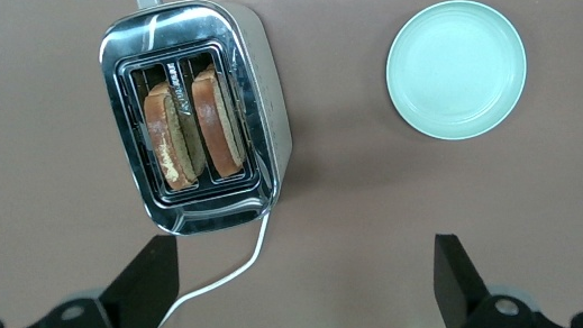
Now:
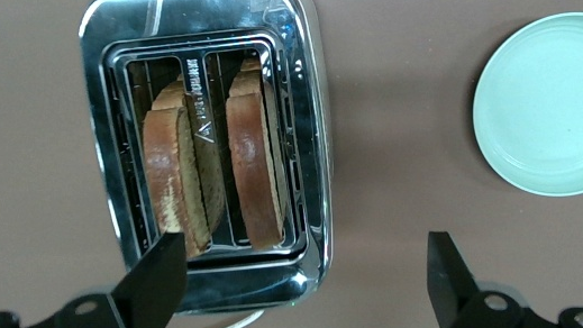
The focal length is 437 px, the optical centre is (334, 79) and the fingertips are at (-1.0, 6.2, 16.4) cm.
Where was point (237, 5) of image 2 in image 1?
[193, 26]
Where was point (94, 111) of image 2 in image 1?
[113, 104]
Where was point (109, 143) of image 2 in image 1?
[125, 123]
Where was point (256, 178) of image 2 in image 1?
[214, 129]
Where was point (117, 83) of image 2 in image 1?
[126, 85]
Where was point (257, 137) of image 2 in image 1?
[211, 102]
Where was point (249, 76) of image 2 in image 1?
[209, 70]
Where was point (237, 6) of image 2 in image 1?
[194, 26]
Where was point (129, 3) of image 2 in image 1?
[128, 33]
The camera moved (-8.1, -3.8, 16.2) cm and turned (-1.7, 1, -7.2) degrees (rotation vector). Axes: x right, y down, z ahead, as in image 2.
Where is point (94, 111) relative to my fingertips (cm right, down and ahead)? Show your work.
Match in image 1: (113, 104)
Lens distortion: small
Without the rotation = (113, 104) rotated by (1.7, -1, 7.2) degrees = (103, 63)
Disparity in y = 63 - 111 = -48 px
Pixels from centre = 63 - 79 = -16 px
Depth = (focal length * move down - pixels from centre * move ahead) / disparity = (437 * (-3.8) - (-16) * 16.2) / (-48) = (-1660.6 - (-259.2)) / (-48) = -1401.4 / (-48) = 29.2 cm
Right of the camera ~ -16.2 cm
Down from the camera ~ 2.2 cm
Offset = (right, down, depth) - fingertips = (-16.2, 2.2, 29.2) - (-1.0, 6.2, 16.4) = (-15.2, -4.0, 12.8) cm
Would the fingertips close on that exact spot? no
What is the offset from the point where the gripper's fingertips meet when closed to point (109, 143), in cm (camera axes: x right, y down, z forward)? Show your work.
Match in image 1: (125, 123)
Lens distortion: small
Without the rotation = (125, 123) rotated by (1.7, -1, 7.2) degrees = (113, 83)
Disparity in y = 83 - 143 = -60 px
Pixels from centre = 83 - 79 = 4 px
Depth = (focal length * move down - pixels from centre * move ahead) / disparity = (437 * (-3.8) - 4 * 16.2) / (-60) = (-1660.6 - 64.8) / (-60) = -1725.4 / (-60) = 28.8 cm
Right of the camera ~ -15.0 cm
Down from the camera ~ 4.3 cm
Offset = (right, down, depth) - fingertips = (-15.0, 4.3, 28.8) - (-1.0, 6.2, 16.4) = (-14.0, -1.9, 12.4) cm
Would the fingertips close on that exact spot? no
